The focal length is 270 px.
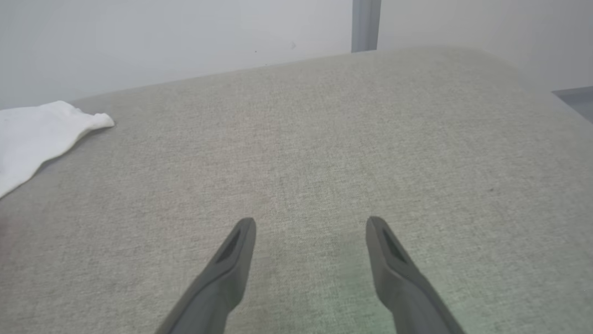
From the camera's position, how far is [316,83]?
267 mm

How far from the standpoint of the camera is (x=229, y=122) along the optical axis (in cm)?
23.0

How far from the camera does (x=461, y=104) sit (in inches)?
9.03

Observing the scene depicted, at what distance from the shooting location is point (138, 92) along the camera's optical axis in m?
0.280

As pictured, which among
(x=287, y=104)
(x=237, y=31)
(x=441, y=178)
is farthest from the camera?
(x=237, y=31)

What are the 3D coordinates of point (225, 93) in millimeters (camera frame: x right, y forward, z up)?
(-68, 267, 70)

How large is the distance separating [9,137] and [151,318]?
0.225m

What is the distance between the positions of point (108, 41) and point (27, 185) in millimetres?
313

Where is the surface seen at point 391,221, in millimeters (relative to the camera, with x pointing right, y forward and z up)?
(55, 154, -31)

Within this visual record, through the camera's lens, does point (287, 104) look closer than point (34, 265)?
No

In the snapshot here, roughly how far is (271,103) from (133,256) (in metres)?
0.159

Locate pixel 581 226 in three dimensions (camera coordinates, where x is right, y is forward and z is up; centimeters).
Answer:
(16.4, 14.5, -3.4)

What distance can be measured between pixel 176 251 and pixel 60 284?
2.53 inches

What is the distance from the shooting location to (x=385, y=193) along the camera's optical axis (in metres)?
0.168

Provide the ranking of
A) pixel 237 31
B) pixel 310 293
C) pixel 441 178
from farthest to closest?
pixel 237 31 > pixel 441 178 > pixel 310 293

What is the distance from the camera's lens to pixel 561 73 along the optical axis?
2.148ft

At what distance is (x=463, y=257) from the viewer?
137 mm

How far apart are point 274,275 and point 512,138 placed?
0.199 metres

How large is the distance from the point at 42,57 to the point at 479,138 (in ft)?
1.927

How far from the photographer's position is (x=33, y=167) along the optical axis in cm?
20.6

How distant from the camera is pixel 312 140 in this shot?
0.206 metres
